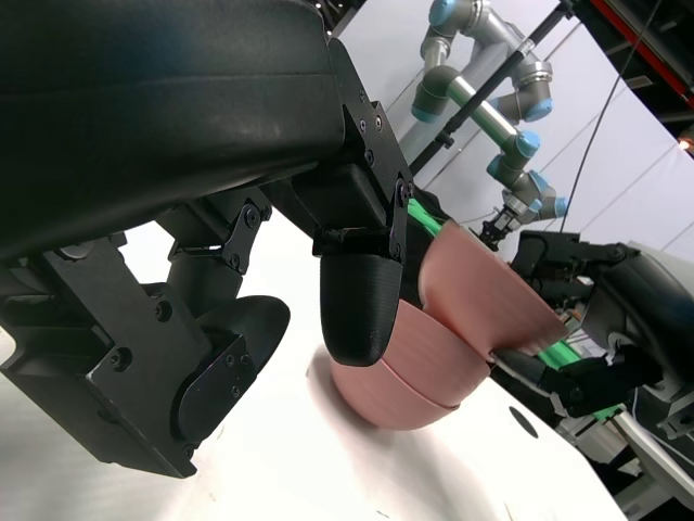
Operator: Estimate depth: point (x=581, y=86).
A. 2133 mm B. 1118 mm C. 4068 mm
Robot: A
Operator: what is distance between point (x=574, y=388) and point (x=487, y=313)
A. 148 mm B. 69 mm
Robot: B
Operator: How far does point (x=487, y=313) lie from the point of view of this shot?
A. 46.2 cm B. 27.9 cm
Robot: B
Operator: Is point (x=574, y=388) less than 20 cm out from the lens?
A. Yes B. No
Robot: B
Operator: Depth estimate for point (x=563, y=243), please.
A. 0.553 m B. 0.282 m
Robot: B
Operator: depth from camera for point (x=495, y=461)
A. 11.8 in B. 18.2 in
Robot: B
